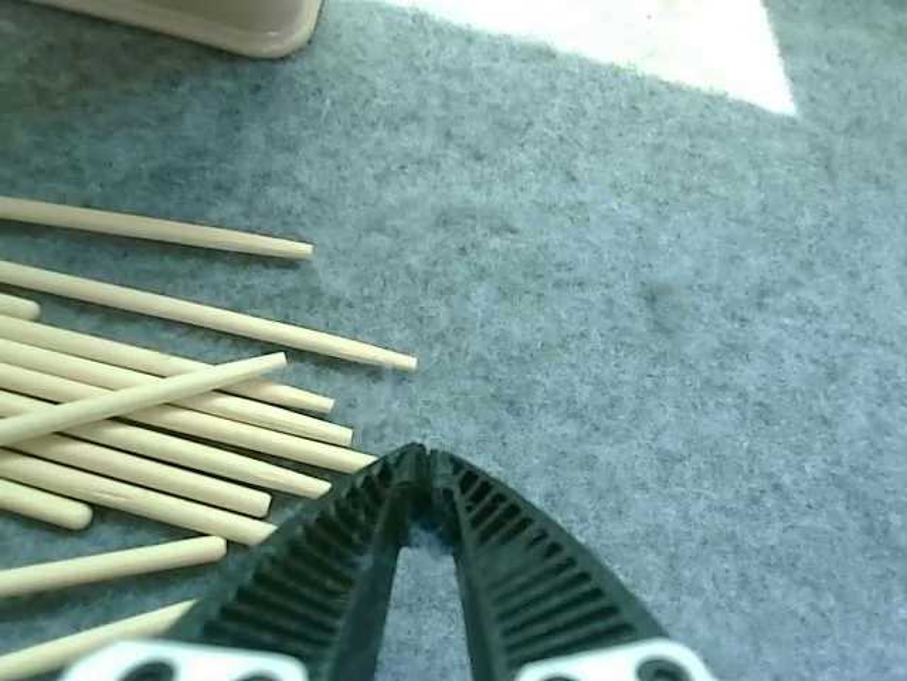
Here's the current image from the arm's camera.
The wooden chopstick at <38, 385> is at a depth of 14.8 centimetres.
